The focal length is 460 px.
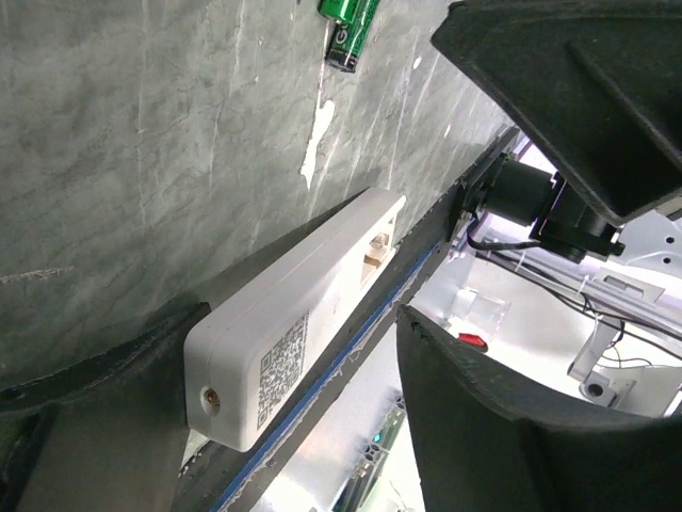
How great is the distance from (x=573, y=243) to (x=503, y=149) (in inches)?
5.41

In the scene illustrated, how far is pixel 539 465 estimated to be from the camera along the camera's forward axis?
0.176ft

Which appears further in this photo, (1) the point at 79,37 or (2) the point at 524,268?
(2) the point at 524,268

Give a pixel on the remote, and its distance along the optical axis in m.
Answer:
(293,321), 0.137 m

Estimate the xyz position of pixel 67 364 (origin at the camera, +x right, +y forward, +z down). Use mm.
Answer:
(-67, 108, 26)

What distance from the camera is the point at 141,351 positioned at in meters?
0.098

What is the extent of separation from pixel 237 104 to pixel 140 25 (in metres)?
0.036

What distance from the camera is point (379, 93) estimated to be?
0.645 feet

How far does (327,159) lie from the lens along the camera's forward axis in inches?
7.14

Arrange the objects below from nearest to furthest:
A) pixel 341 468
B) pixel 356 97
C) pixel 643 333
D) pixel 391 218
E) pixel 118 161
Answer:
1. pixel 118 161
2. pixel 356 97
3. pixel 391 218
4. pixel 341 468
5. pixel 643 333

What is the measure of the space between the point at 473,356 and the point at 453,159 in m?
0.296

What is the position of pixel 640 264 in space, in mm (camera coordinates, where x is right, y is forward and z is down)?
(280, 442, 8)

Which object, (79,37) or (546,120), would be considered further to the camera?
(546,120)

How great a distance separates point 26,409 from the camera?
64mm

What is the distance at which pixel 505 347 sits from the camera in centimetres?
120.6

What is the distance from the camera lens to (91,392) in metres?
0.076

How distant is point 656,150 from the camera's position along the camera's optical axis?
0.135 m

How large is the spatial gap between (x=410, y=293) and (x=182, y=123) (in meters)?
0.348
